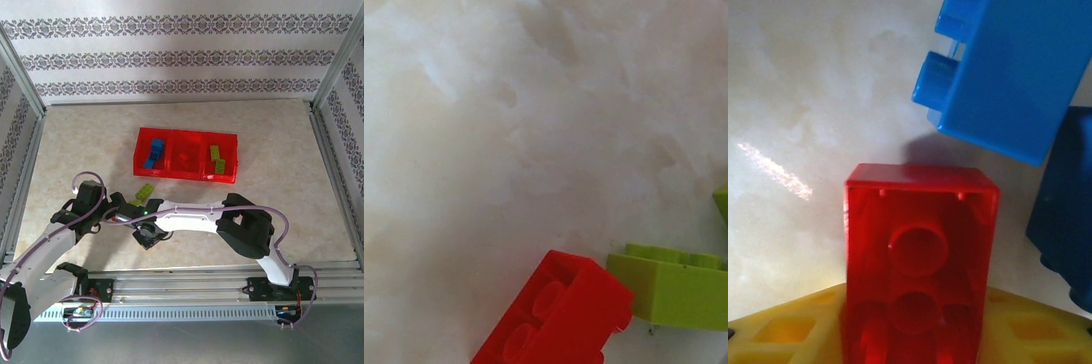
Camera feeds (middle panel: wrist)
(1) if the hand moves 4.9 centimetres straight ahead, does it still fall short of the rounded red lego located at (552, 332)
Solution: No
